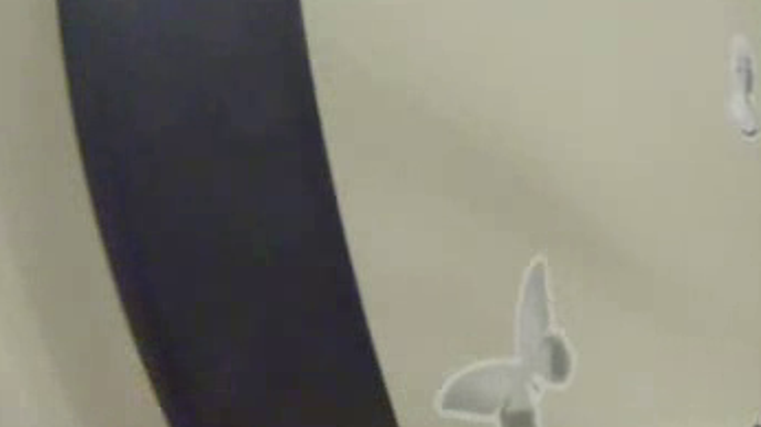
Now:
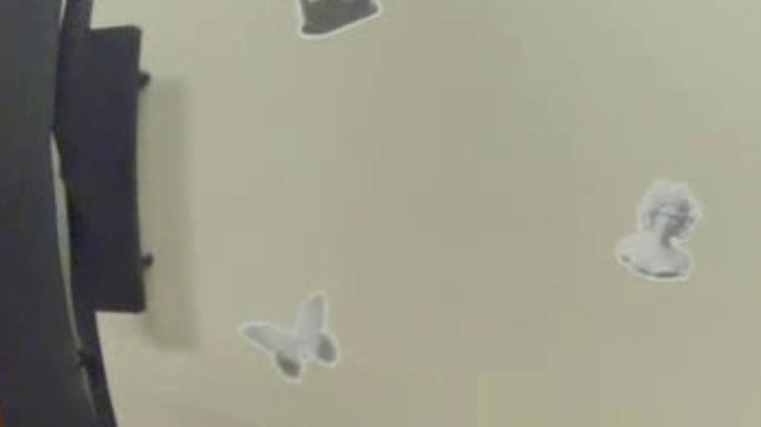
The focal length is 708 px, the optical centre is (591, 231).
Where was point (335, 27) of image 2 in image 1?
moved
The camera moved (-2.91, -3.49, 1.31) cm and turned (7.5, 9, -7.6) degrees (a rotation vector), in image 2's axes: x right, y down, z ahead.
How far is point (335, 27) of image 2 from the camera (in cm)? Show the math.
Match in image 1: it moved, so can't triangulate
Depth by eye ≈ 28.3 cm
